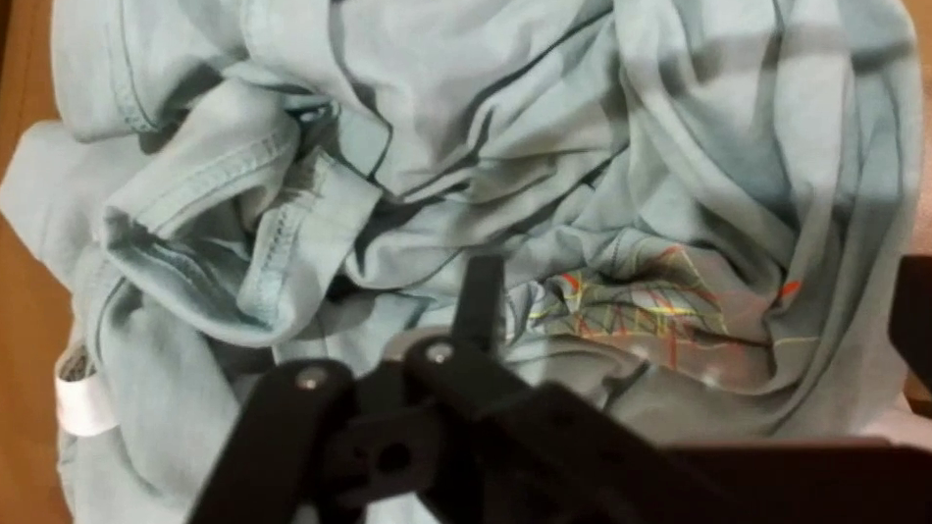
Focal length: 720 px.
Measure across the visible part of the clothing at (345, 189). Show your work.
True size ~ 30.9 cm
Edges: (18, 236), (921, 107)
Size in the image = sqrt((921 - 18)**2 + (236 - 107)**2) = 912 px
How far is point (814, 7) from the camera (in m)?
0.212
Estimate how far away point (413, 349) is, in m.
0.115
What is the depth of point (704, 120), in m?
0.217
